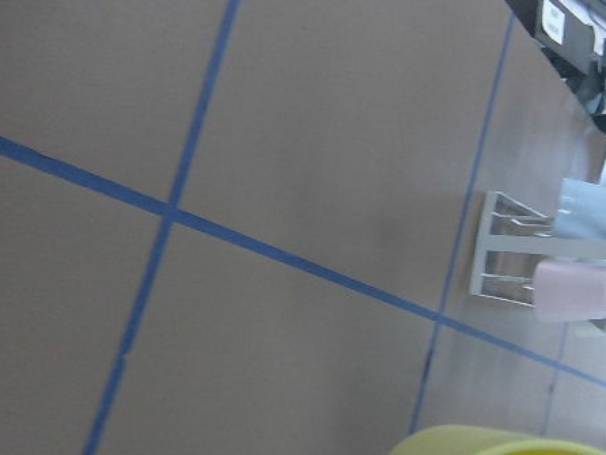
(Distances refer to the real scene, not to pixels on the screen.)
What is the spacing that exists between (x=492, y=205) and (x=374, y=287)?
241 mm

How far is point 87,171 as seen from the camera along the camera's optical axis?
0.404 metres

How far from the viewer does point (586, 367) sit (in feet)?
3.639

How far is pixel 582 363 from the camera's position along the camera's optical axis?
3.594 ft

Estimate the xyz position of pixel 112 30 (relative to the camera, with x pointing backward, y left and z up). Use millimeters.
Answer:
(-412, 121, 125)

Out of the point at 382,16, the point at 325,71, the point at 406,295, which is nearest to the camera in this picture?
the point at 325,71

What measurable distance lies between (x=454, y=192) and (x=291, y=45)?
0.978 ft

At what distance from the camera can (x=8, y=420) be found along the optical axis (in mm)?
377

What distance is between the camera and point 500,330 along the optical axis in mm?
846

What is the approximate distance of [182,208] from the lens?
0.457m

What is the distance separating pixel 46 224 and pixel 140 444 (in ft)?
0.552

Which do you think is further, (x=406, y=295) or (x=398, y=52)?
(x=406, y=295)

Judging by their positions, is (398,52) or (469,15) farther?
(469,15)

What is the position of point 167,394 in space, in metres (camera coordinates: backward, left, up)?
(-0.458, 0.097, -0.121)

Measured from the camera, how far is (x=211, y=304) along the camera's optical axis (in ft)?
1.584

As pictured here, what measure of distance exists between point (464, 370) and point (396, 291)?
0.195m

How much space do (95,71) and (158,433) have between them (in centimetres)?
25.2

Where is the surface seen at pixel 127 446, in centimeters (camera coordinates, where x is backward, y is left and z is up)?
(-43.6, 12.1, -15.1)

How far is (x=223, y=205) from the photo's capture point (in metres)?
0.485

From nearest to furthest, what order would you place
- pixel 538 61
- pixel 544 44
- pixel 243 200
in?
1. pixel 243 200
2. pixel 538 61
3. pixel 544 44

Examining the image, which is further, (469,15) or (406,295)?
(469,15)

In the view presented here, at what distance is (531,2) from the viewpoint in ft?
3.090

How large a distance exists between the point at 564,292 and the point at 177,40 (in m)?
0.500
